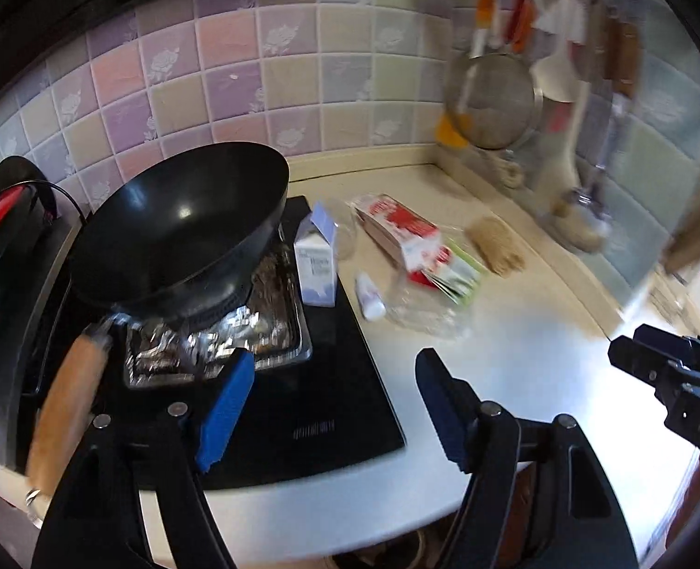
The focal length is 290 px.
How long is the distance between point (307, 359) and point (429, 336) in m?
0.13

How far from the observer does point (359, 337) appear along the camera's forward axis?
287mm

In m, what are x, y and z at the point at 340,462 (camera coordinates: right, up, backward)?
(-0.006, -0.148, -0.206)

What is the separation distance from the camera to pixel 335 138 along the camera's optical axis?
1.615 ft

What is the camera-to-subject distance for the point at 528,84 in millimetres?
241

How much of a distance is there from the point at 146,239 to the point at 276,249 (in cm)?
16.9

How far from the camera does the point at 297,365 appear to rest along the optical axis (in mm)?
263

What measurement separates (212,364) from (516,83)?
498mm

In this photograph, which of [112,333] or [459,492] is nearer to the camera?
[459,492]

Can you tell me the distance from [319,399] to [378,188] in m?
0.38

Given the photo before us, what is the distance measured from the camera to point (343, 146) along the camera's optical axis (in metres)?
0.51

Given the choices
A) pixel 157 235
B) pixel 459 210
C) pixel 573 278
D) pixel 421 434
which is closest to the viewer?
pixel 421 434

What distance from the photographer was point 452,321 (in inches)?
12.11

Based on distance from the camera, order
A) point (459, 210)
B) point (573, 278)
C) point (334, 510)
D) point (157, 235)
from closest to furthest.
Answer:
point (334, 510), point (157, 235), point (573, 278), point (459, 210)

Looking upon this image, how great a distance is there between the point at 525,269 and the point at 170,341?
0.47 metres

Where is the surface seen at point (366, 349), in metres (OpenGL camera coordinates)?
(0.017, -0.065, -0.279)

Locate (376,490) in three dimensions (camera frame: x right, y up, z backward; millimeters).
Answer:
(24, -172, -192)

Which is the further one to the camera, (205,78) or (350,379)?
(205,78)

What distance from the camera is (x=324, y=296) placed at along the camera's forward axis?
29.8cm

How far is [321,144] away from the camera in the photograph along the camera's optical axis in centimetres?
49.2

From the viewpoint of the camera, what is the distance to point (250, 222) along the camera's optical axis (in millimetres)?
298

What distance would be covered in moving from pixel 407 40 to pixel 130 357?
653 millimetres
